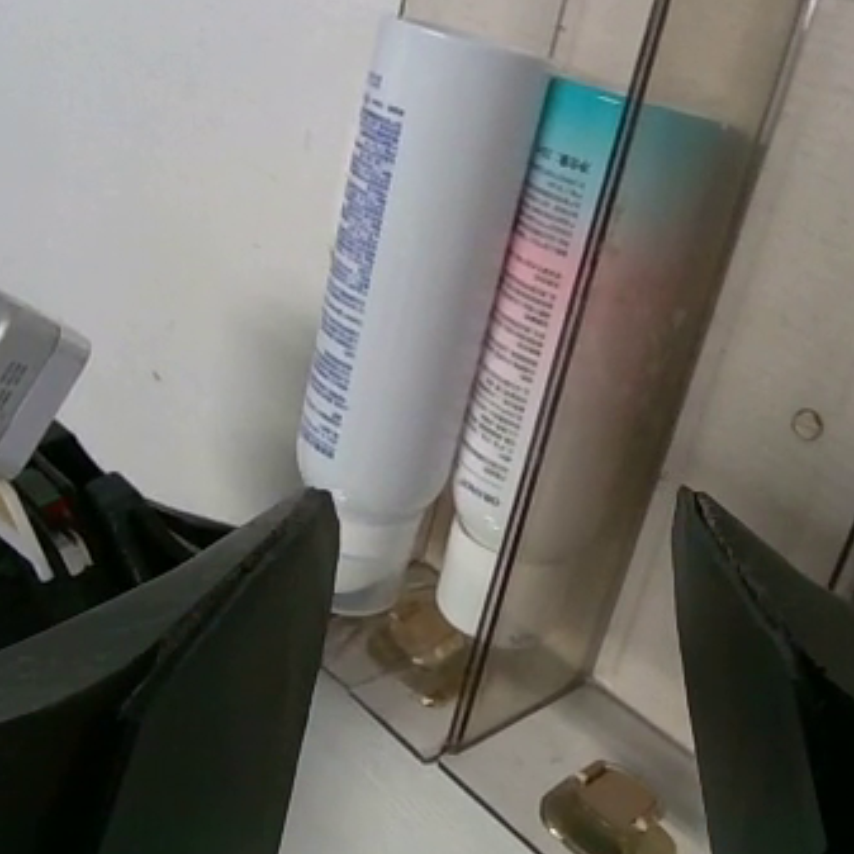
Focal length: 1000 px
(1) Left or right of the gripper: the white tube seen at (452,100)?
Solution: Left.
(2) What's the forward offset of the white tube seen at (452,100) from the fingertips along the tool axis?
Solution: 117 mm.
